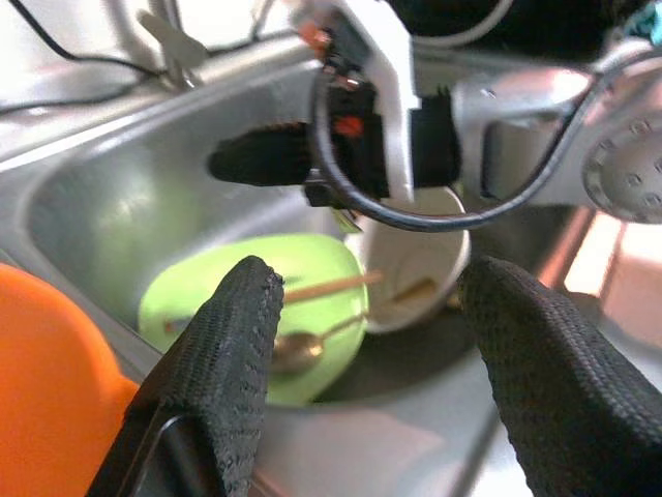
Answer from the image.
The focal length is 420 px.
the white cup at [415, 281] range from camera:
39.8 cm
depth order the surface at [327, 309] vs the surface at [644, 157] - farther:
The surface at [327, 309]
true distance the surface at [260, 81] to the white cup at [415, 281]:
29.5 cm
depth to the surface at [150, 206]:
41.5 cm
the surface at [405, 480] range from camera:
15.1 cm
depth to the surface at [260, 81]:
48.7 cm
